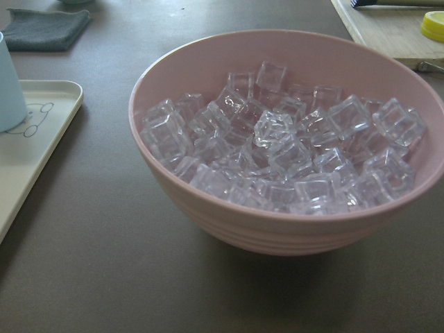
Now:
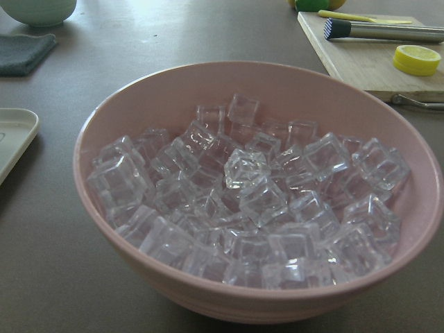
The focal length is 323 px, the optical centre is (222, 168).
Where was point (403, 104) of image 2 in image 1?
[429, 71]
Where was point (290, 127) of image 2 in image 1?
[315, 92]
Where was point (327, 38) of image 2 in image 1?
[353, 6]
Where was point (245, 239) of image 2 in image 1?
[274, 186]
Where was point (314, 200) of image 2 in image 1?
[336, 155]
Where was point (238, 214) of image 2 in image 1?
[267, 168]
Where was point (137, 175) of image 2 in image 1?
[180, 132]
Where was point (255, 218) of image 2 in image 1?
[282, 173]
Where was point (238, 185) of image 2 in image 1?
[266, 144]
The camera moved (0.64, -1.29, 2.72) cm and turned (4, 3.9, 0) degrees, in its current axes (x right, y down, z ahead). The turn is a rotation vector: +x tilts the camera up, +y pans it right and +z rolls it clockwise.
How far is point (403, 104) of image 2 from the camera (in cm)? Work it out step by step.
Match in image 1: (429, 71)
Lens distortion: small
Corrected for the turn = (429, 71) rotated by (-4, -3.9, 0) degrees = (396, 98)
Parallax in x = 396 - 403 = -7 px, too small to triangulate
Depth by eye ~ 41.0 cm
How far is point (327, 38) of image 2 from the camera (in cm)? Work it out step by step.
Match in image 1: (353, 6)
Lens distortion: small
Corrected for the turn = (353, 6) rotated by (-4, -3.9, 0) degrees = (324, 37)
Parallax in x = 324 - 327 = -3 px, too small to triangulate
Depth by eye ~ 52.9 cm
